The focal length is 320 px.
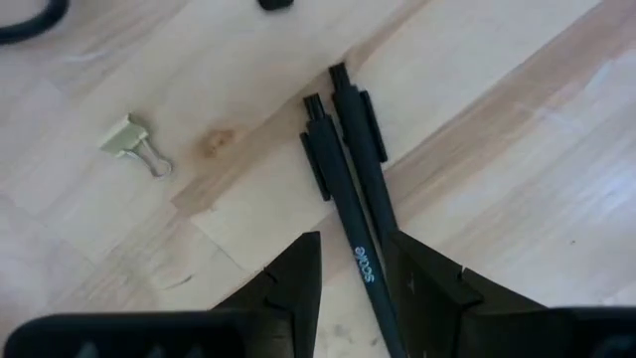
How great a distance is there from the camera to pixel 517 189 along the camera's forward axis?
14.7 centimetres

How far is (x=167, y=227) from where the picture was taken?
5.41 inches

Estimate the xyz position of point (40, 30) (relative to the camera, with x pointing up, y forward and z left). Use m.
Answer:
(0.051, 0.107, 0.094)

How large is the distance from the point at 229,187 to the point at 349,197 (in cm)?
5.0

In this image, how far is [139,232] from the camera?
5.40 inches

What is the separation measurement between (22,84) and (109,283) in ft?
0.285

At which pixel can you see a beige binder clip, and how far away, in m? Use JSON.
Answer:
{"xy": [134, 141], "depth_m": 0.124}

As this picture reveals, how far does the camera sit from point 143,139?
12.4 centimetres

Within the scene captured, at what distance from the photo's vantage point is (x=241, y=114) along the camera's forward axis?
12.5 centimetres

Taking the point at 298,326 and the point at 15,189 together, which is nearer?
the point at 298,326

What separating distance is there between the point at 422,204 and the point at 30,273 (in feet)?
0.574

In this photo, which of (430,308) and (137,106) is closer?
(430,308)

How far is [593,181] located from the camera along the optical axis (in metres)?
0.150

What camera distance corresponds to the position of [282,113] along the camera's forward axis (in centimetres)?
12.7

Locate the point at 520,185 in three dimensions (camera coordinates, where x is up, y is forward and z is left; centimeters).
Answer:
(-0.1, 14.7, -9.2)

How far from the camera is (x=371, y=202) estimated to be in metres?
0.137

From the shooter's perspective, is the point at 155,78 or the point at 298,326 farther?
the point at 155,78

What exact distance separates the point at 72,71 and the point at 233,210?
0.077 metres
